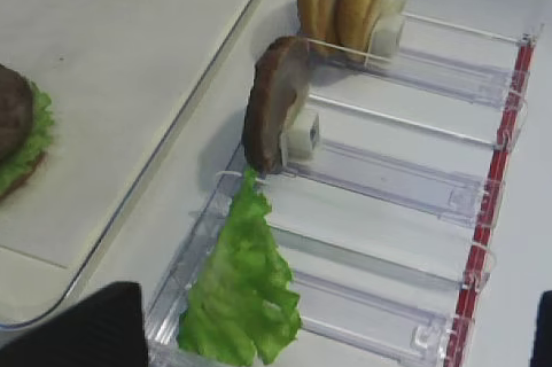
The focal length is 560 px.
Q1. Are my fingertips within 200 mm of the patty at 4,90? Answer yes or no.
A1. No

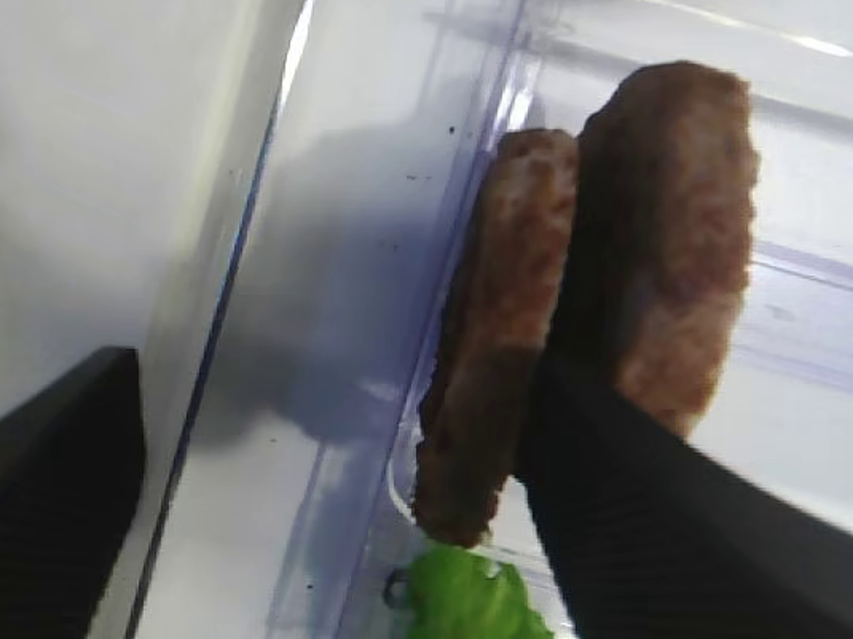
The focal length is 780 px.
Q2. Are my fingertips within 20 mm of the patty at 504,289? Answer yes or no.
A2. No

